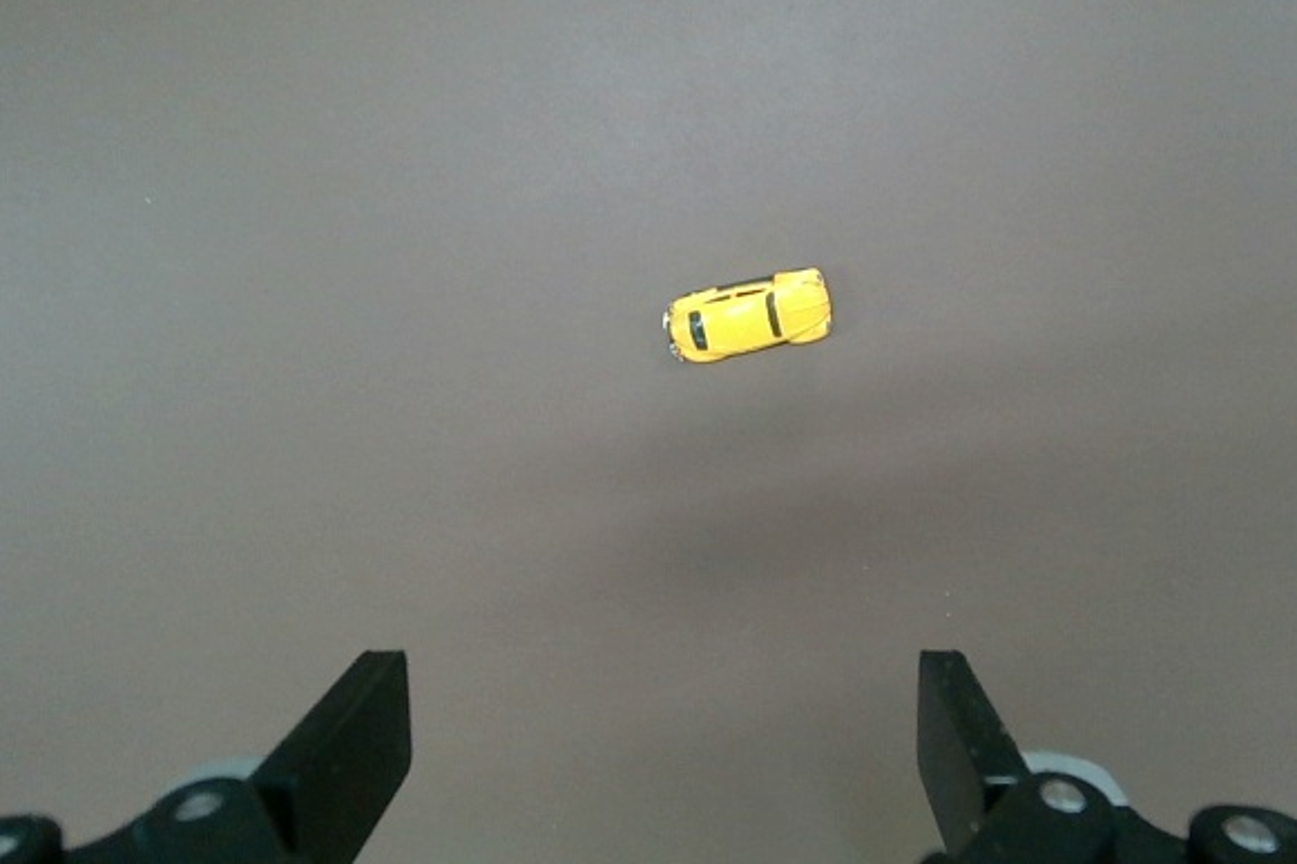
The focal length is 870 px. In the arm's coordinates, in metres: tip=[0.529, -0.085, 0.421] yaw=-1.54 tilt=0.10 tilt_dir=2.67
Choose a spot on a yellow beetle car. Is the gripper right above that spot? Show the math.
Yellow beetle car: at (786, 306)
Going straight down, the gripper lands at: (735, 328)
Offset right in the picture: about 0.032 m
Offset up in the picture: about 0.013 m
Picture right, in the arm's axes = (cos(yaw), sin(yaw)) = (cos(-1.54), sin(-1.54)) = (0.031, -1.000)
Picture up, in the arm's axes = (-sin(yaw), cos(yaw)) = (1.000, 0.031)
Move = offset right * picture right + offset up * picture up = 0.032 * (0.031, -1.000) + 0.013 * (1.000, 0.031) = (0.014, -0.032) m
New position = tip + move = (0.529, -0.085) + (0.014, -0.032) = (0.543, -0.117) m
Length of the move = sqrt(0.014^2 + (-0.032)^2) = 0.035 m
Lined up (within 0.02 m)? 0.035 >= 0.02, so no
